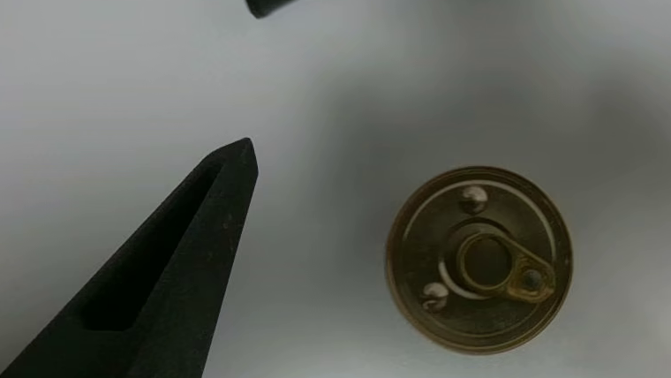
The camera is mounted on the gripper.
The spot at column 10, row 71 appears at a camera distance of 25.9 centimeters.
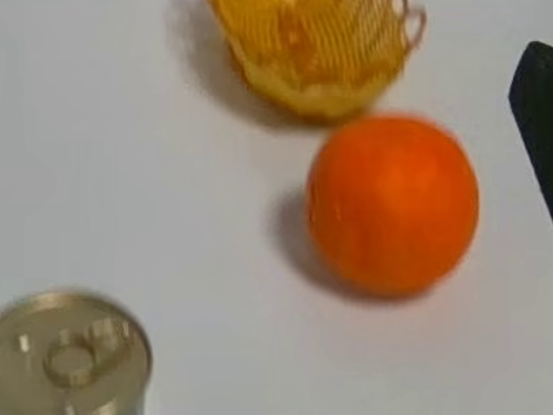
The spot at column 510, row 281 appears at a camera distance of 45.8 centimeters.
